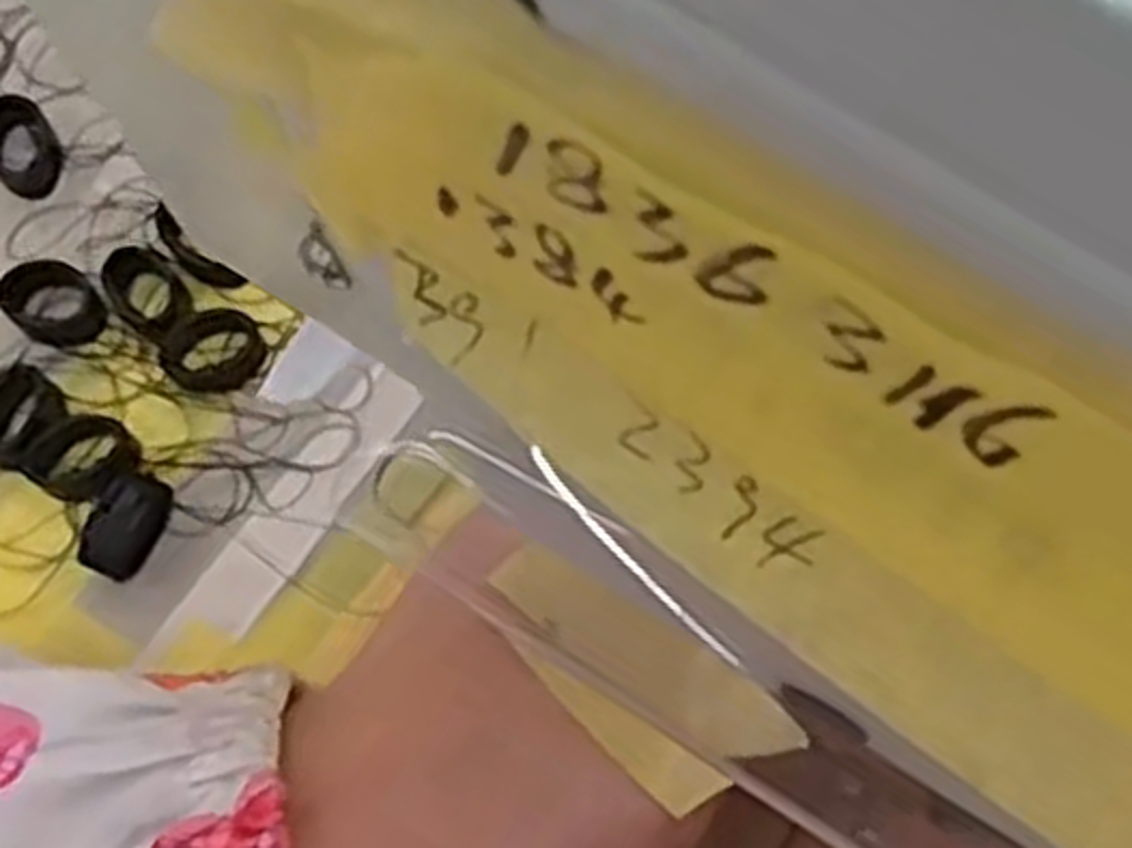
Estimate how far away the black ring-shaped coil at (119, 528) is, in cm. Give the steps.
Edges: (155, 474), (94, 573)
Physical span ≈ 2.4 cm
Span in pixels = √((155 − 94)² + (573 − 474)²) = 116 px
Focal length ≈ 1430 px
Depth = focal length × physical span / span in pixels = 1430 × 2.4 / 116 = 29.6 cm
